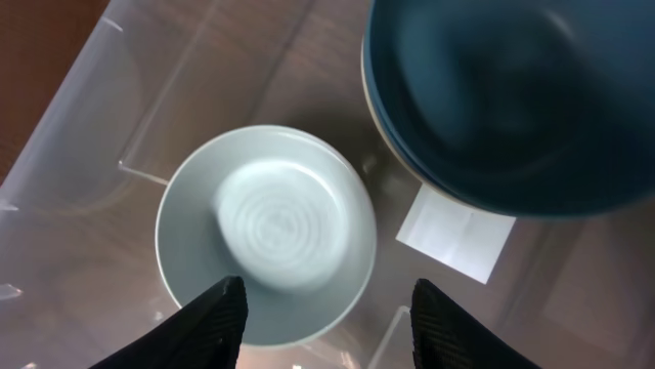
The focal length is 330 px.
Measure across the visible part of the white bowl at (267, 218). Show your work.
Actual size ≈ 12.6 cm
Edges: (173, 178), (363, 288)
Size in pixels = √((363 − 173)² + (288 − 178)²) = 220 px
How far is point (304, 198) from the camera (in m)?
0.223
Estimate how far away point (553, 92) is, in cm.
21.6
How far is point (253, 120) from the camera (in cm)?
25.6
